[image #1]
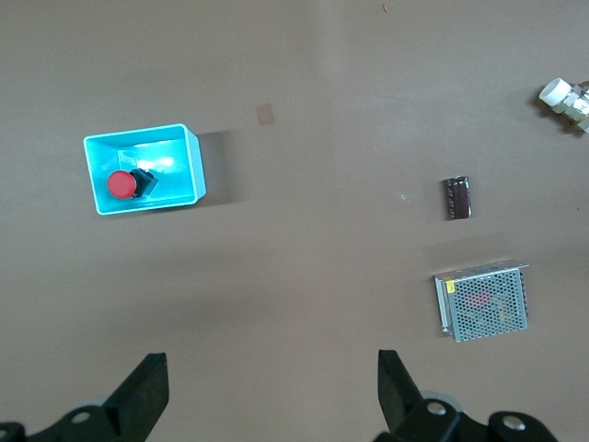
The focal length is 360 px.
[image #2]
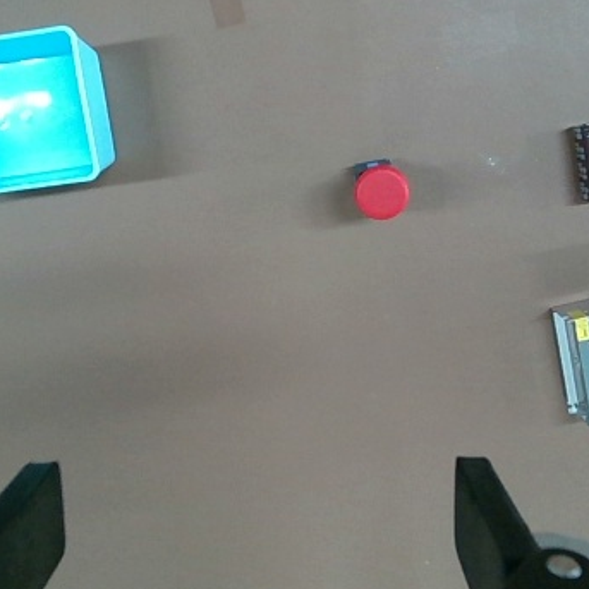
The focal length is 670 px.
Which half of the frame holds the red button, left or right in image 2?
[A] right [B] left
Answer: [A] right
